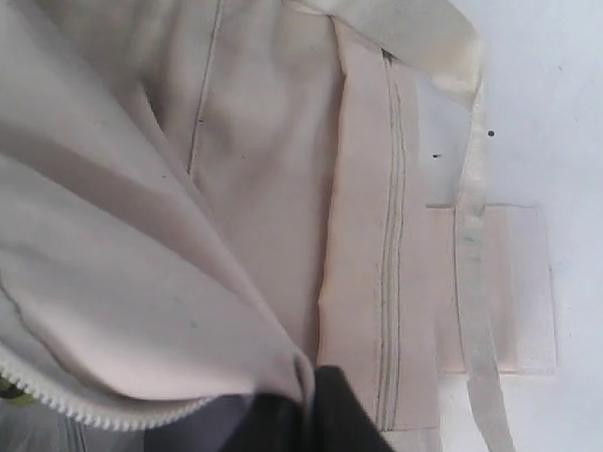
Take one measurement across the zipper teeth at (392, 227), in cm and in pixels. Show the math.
Physical size ≈ 17.8 cm
Endpoints: (388, 430), (395, 81)
Size in the image = sqrt((395 - 388)^2 + (430 - 81)^2) = 349 px
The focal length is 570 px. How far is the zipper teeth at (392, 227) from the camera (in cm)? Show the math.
Distance from the camera = focal length * physical size / size in the image = 570 * 17.8 / 349 = 29.1 cm
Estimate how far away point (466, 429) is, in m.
0.329
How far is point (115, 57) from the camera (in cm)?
28.3
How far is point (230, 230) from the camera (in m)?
0.273
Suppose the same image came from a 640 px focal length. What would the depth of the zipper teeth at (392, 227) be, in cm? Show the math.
Distance from the camera = focal length * physical size / size in the image = 640 * 17.8 / 349 = 32.6 cm
